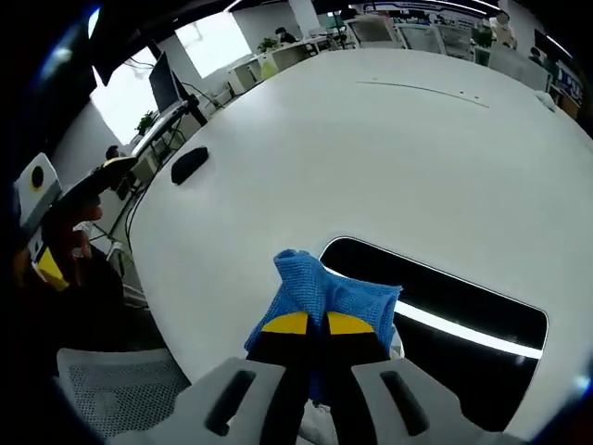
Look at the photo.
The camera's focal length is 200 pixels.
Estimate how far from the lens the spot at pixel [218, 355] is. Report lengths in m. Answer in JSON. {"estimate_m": 0.14}
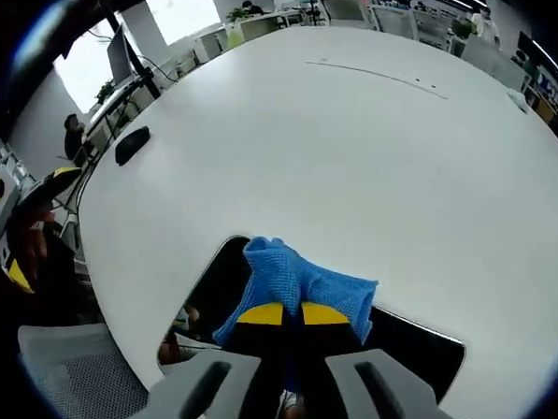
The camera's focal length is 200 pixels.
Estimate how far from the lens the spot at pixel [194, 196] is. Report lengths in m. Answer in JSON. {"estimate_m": 0.21}
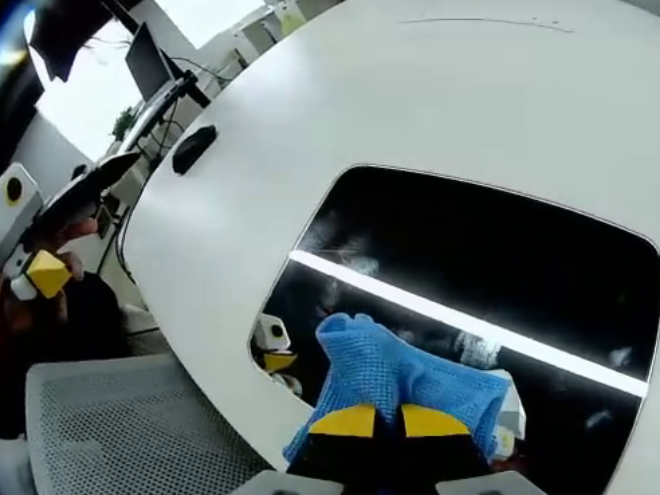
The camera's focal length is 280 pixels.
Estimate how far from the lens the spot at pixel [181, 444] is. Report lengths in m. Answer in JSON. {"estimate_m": 0.16}
